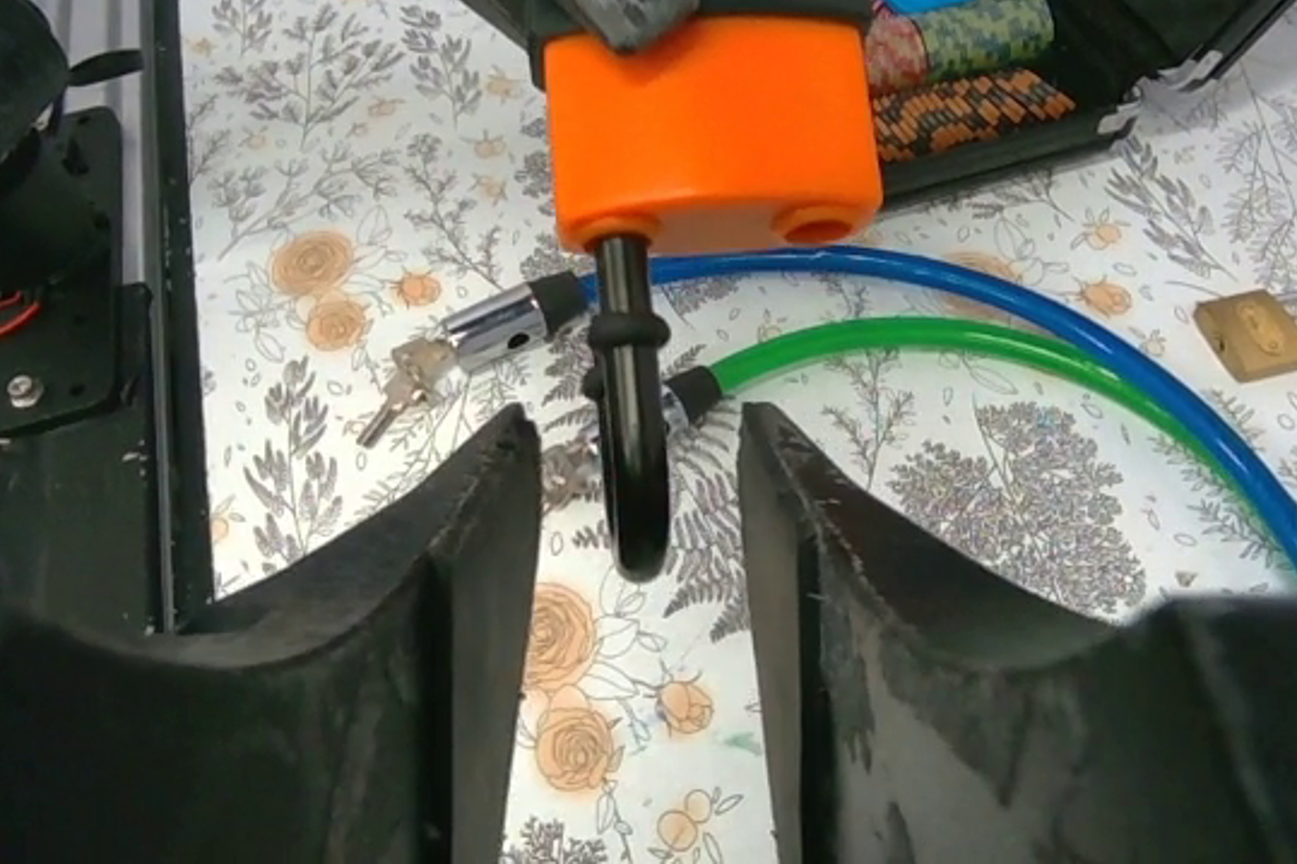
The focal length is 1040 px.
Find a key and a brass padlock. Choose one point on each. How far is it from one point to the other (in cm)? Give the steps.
Key: at (424, 357), depth ≈ 44.5 cm
Brass padlock: at (1252, 328), depth ≈ 42.5 cm
Gap in the image plane ≈ 34.4 cm
Depth gap = 44.5 − 42.5 = 2.0 cm
Total distance = √(gap in the image plane² + depth gap²) = √(34.4² + 2.0²) = 34.5 cm
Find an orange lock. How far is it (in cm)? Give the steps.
Location: (713, 160)
Edge pixels: (552, 150), (870, 120)
Size in the image = √((870 − 552)² + (150 − 120)²) = 319 px
True size ≈ 4.1 cm
Depth = focal length × true size ÷ size in the image = 1040 × 4.1 ÷ 319 = 13.4 cm
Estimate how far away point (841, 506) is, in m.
0.101
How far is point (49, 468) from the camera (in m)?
0.427
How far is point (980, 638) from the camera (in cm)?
6.7
